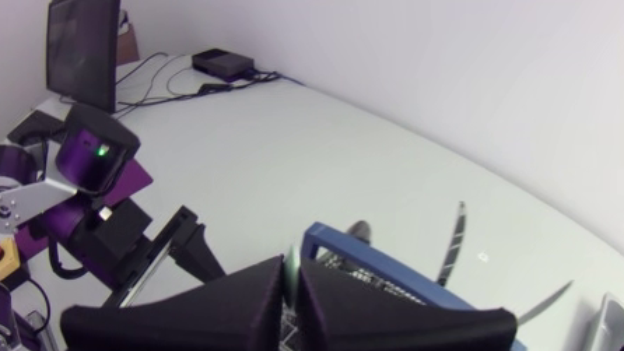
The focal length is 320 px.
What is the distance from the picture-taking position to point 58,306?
0.358 metres

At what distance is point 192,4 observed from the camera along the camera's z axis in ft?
3.907

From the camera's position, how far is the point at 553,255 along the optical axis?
481mm

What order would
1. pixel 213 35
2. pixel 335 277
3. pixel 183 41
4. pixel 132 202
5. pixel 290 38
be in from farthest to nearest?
pixel 183 41
pixel 213 35
pixel 290 38
pixel 132 202
pixel 335 277

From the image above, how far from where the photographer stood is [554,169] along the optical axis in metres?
0.569

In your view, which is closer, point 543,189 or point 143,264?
point 143,264

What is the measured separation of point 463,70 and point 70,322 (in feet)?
2.471

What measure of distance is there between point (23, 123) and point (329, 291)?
1280 mm

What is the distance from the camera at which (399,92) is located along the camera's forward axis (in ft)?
2.551

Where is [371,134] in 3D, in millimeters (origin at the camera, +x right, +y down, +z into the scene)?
(147, -100, 772)

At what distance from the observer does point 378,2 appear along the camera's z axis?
68.3 cm

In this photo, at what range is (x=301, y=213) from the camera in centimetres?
56.0

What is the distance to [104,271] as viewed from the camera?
0.204 metres

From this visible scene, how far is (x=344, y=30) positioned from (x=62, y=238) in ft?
2.608

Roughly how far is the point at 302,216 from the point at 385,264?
0.338m

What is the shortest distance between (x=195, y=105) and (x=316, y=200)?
1.692 ft

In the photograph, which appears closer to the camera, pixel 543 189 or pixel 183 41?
pixel 543 189

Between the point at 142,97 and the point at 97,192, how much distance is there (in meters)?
0.866

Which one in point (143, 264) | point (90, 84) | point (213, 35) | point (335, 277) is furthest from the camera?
point (213, 35)

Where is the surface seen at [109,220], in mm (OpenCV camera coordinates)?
(-138, 30, 184)

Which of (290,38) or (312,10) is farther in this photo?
(290,38)

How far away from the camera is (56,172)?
0.193 m

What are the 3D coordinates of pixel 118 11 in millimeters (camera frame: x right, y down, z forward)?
(-487, -423, 623)
